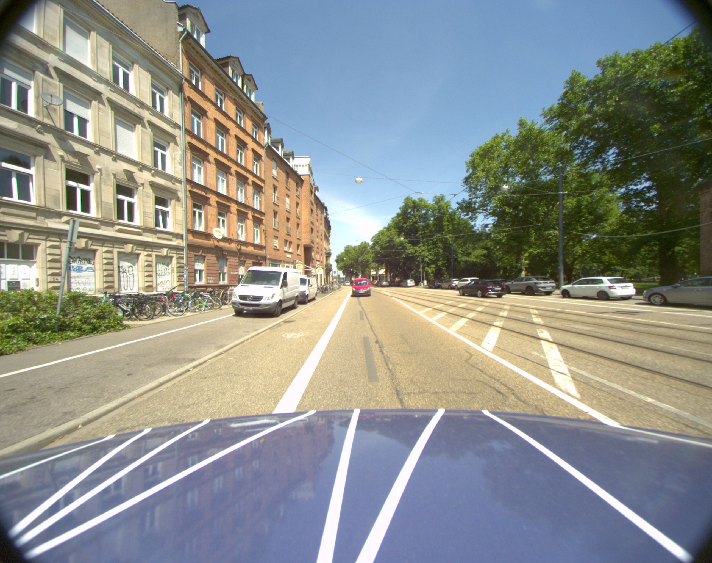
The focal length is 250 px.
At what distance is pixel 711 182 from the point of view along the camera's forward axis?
1658 cm

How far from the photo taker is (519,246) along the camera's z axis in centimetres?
2991

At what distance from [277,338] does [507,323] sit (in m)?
8.13

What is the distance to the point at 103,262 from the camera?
12.2 metres

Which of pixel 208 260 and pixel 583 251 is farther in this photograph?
pixel 583 251

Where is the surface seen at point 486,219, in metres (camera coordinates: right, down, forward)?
(20.09, -10.03, 38.84)

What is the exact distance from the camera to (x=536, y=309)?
13.4 m

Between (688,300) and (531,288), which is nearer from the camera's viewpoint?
(688,300)

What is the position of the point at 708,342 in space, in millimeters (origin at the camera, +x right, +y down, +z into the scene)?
(8714, 1442, 6204)

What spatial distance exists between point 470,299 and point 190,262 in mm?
20414

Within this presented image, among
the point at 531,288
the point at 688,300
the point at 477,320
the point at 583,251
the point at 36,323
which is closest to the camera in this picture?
the point at 36,323

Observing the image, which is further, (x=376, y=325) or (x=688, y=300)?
(x=688, y=300)

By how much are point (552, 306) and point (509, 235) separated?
61.4ft

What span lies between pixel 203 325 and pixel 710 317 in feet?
66.6

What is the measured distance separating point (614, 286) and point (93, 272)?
28367 mm

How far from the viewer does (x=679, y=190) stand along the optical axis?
69.0 feet

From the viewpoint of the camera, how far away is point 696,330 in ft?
25.3

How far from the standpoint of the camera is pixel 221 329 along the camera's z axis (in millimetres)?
8828

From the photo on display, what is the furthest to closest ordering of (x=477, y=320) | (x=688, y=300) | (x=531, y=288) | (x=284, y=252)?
(x=284, y=252)
(x=531, y=288)
(x=688, y=300)
(x=477, y=320)

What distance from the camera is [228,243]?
1997cm

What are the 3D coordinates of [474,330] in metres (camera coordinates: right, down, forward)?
(3.75, 1.48, 7.99)

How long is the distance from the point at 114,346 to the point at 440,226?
54527 mm

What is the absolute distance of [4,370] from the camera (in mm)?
4744
